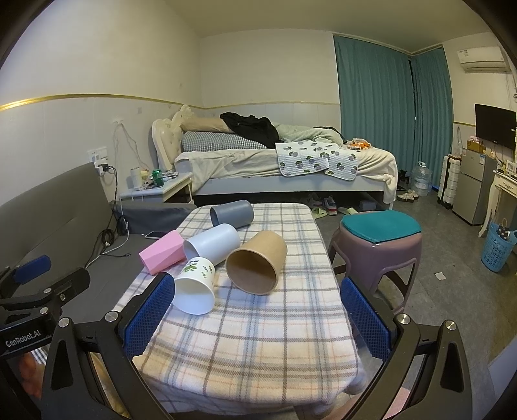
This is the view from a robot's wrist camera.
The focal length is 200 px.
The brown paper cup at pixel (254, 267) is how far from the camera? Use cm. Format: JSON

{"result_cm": 37.0}

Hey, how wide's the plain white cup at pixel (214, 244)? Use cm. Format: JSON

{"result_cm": 6.7}

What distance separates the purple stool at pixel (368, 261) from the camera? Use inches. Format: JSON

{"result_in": 20.0}

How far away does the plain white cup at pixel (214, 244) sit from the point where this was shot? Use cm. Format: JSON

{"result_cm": 36.4}

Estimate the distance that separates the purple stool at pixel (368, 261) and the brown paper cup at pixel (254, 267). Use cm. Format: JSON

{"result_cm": 35.8}

